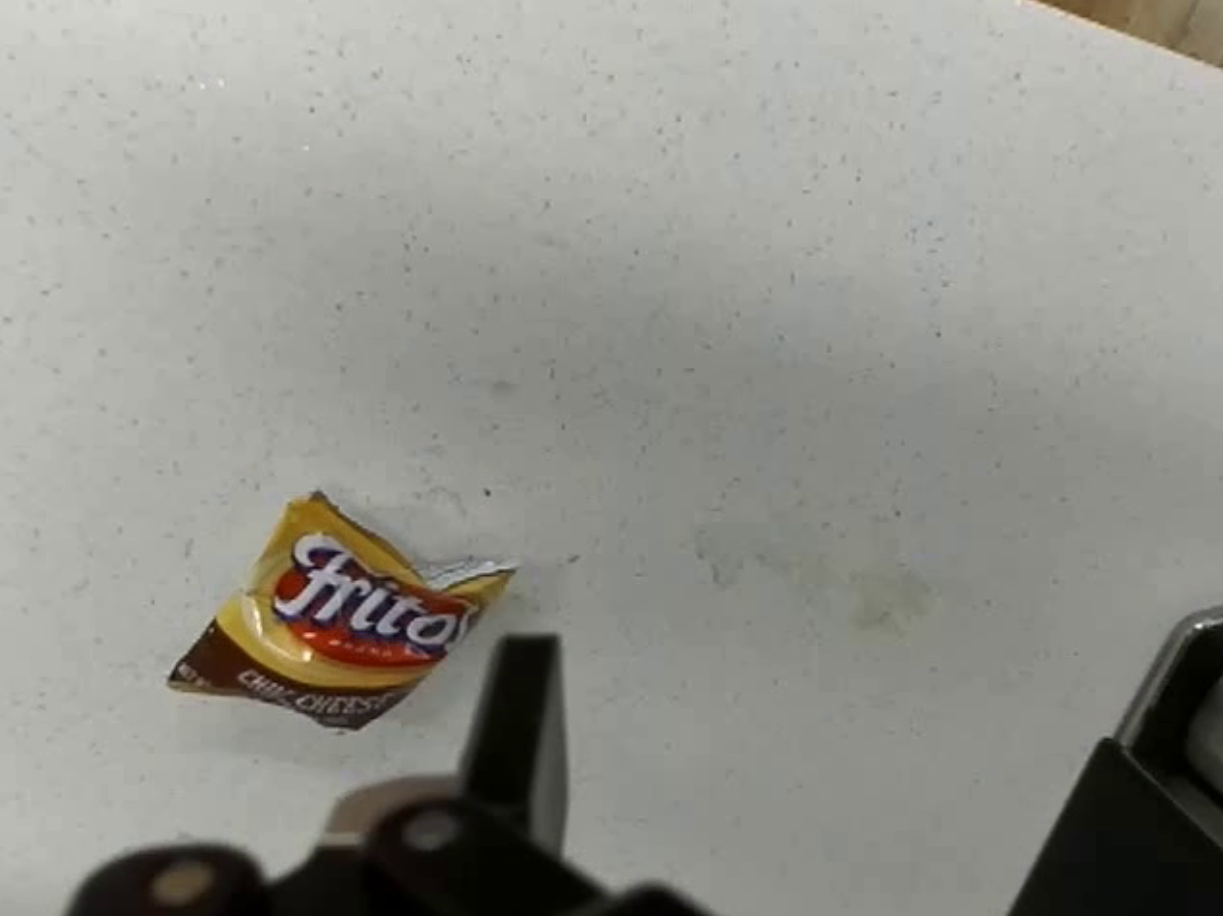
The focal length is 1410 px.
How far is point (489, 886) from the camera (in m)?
0.11
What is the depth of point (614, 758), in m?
0.75
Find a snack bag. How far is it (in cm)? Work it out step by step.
Position in the image: (342, 621)
Opposite edges: (257, 566), (419, 680)
Size in pixels = √((419 - 257)² + (680 - 566)²) = 198 px
Physical size ≈ 9.5 cm
Depth = focal length · physical size / size in pixels = 1410 · 9.5 / 198 = 67.7 cm
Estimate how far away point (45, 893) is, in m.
0.72
